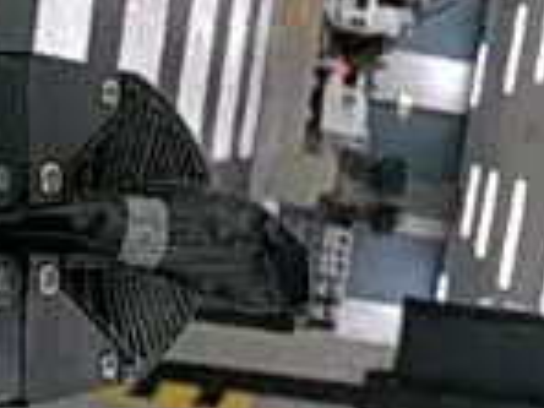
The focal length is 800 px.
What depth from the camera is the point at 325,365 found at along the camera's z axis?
7.961ft

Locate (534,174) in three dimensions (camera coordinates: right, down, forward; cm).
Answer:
(262.3, -30.4, 767.5)

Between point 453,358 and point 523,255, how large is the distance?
6.40 meters

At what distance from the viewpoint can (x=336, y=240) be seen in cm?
1187.4

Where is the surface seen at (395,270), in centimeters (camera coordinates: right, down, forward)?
(184.4, 98.6, 1178.6)

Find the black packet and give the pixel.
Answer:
(244, 251)

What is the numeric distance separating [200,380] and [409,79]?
410.09 inches

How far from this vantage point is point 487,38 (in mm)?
11456

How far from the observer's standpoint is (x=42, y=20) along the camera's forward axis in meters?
2.56

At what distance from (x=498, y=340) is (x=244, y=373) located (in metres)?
0.52

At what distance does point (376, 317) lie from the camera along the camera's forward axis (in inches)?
467.31

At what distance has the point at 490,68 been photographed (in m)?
11.37

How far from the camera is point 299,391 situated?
1.57m

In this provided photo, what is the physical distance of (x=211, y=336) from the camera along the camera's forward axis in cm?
250.4
